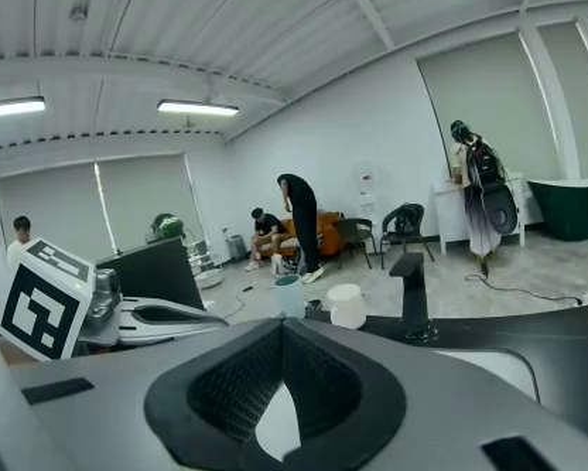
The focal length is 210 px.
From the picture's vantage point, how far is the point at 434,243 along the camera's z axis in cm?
253.2

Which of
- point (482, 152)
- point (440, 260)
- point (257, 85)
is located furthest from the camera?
point (257, 85)

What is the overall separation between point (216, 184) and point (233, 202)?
538mm

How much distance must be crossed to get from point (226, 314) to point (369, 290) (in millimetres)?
1560

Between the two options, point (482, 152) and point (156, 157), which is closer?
point (482, 152)

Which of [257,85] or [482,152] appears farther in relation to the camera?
[257,85]

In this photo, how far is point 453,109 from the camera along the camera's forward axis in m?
2.054

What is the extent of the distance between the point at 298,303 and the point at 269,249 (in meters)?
2.936

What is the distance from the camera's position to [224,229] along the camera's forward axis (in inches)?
168.89

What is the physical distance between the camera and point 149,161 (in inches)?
126.87

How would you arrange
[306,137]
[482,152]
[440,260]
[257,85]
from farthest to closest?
[306,137]
[257,85]
[440,260]
[482,152]

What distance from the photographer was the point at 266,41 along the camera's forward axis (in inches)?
69.00

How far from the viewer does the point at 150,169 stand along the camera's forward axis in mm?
3256

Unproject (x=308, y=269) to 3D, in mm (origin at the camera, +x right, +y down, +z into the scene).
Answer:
(192, 442, 2765)

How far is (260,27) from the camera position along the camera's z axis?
151.4 cm

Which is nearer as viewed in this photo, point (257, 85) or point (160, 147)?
point (257, 85)

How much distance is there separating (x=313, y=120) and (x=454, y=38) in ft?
7.690

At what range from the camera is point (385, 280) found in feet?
7.045

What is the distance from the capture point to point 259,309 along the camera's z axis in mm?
2288

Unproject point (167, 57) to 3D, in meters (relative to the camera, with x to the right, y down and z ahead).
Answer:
(-1.295, -1.774, 1.527)

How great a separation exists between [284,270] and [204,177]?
2595mm

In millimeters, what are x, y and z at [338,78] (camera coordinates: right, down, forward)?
(682, -2328, 2655)

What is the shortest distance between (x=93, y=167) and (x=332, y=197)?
3.946 metres
